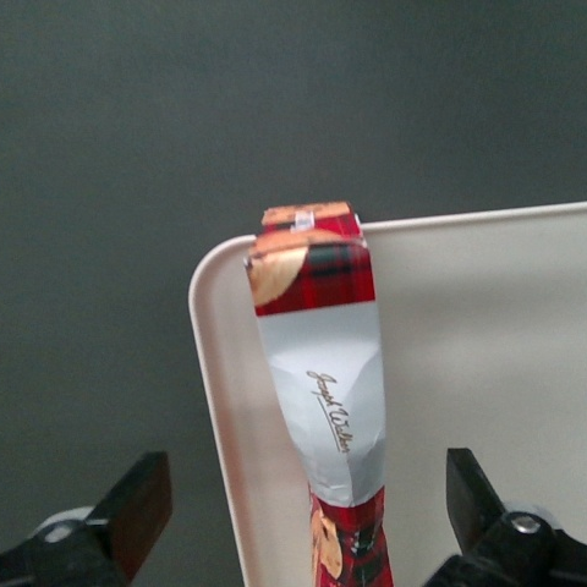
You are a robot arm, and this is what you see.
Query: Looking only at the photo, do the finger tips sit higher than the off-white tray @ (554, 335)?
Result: No.
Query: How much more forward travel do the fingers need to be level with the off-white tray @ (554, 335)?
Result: 99mm.
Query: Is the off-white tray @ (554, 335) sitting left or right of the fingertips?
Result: Right.
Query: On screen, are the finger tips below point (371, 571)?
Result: No.
